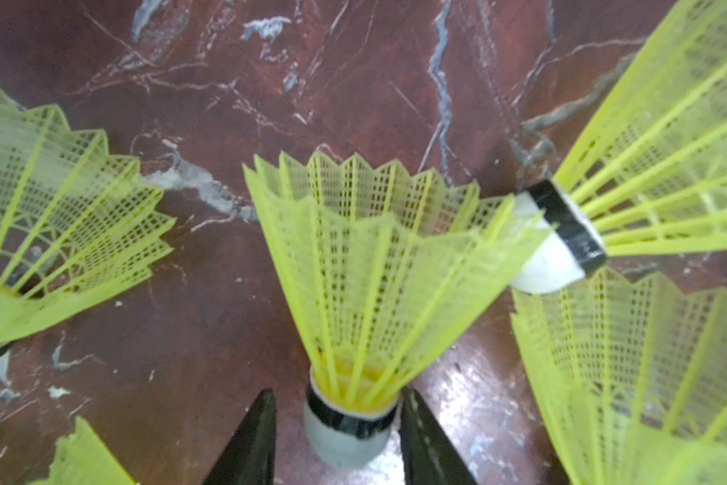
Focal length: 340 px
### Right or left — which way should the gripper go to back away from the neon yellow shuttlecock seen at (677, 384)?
Left

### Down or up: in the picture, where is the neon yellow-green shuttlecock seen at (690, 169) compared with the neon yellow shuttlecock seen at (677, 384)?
Up

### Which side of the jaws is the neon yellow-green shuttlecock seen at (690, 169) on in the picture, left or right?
Right

